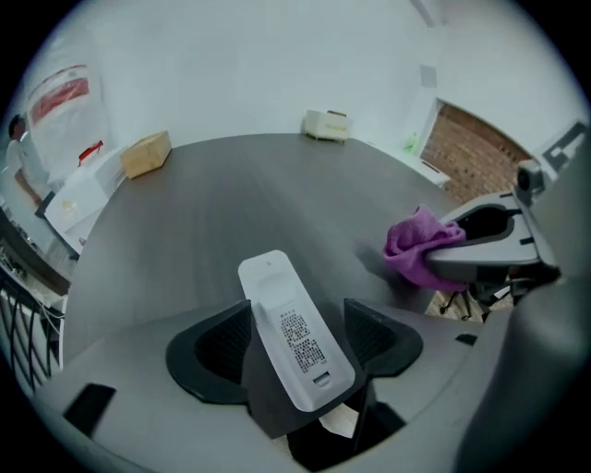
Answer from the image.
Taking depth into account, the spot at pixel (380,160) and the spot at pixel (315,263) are 623 mm apart.
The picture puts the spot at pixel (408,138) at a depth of 972 mm.
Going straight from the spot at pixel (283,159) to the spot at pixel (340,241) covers 288 mm.
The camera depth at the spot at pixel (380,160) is 522 mm.
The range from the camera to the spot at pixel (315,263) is 150 mm.
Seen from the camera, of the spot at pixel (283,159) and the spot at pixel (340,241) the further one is the spot at pixel (283,159).
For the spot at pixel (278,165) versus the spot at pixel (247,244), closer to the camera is the spot at pixel (247,244).
